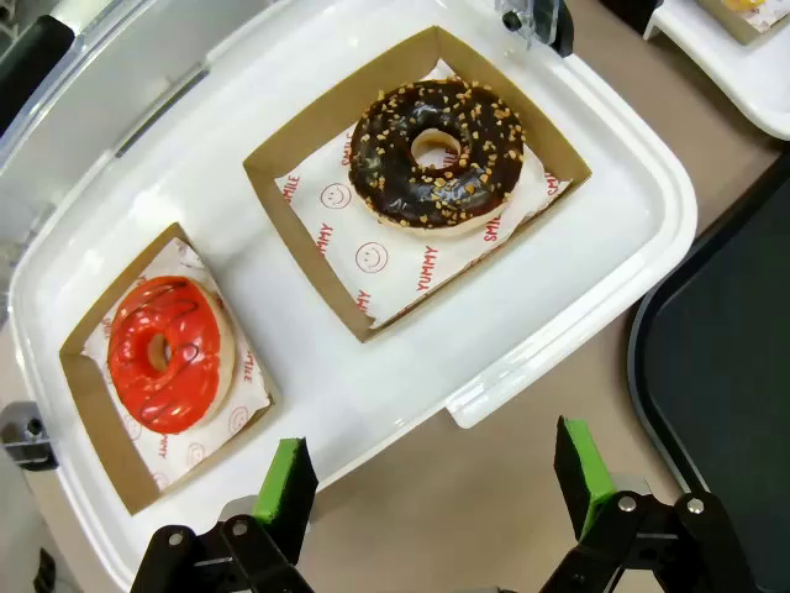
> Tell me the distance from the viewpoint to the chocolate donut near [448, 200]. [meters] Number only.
0.209
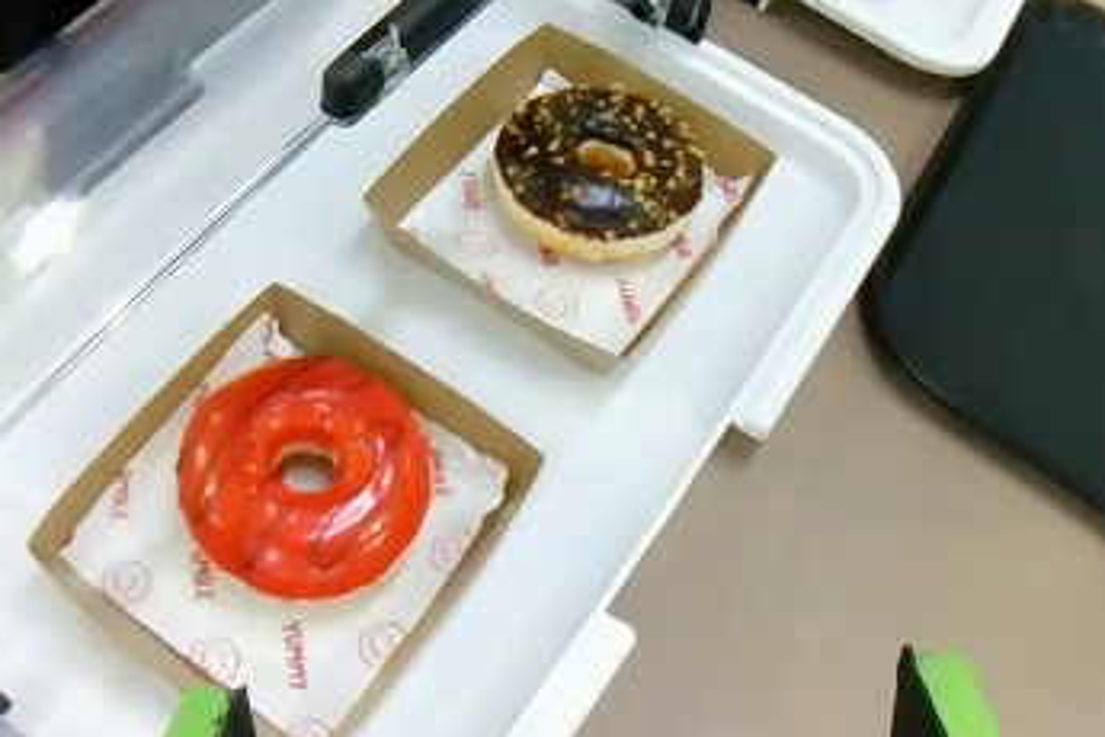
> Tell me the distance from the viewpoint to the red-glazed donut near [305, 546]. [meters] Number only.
0.392
